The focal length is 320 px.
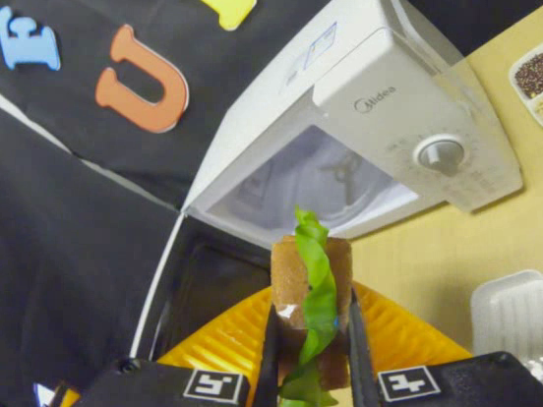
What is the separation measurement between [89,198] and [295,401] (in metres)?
0.978

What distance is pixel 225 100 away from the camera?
0.772 meters

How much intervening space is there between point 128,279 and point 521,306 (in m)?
1.034

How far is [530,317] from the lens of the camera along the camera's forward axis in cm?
19.9

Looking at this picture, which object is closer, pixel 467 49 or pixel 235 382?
pixel 235 382

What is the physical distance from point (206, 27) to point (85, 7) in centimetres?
38.5

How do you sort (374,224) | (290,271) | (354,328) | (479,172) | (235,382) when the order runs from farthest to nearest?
(374,224), (479,172), (290,271), (354,328), (235,382)

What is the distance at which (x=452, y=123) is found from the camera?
0.214 m

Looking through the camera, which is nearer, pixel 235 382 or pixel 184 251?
pixel 235 382

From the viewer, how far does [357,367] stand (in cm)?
8.0

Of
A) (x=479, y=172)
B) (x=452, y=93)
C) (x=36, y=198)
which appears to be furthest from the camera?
(x=36, y=198)

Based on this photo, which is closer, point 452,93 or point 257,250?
point 452,93

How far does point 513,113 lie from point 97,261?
1154 mm

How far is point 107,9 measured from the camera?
576 millimetres

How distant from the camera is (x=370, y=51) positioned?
7.25 inches

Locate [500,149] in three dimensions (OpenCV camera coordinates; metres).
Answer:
(0.211, -0.050, 0.231)

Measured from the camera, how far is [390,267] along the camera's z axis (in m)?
0.403

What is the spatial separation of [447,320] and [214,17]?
0.753 m

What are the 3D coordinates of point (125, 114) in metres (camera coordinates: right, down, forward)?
(-0.469, -0.300, 0.880)

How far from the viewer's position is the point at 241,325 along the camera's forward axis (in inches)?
4.43

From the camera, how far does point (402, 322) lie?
10.4 centimetres

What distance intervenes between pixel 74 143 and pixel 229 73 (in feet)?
2.549

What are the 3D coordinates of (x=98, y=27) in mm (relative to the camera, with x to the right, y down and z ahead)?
(-488, -511, 625)
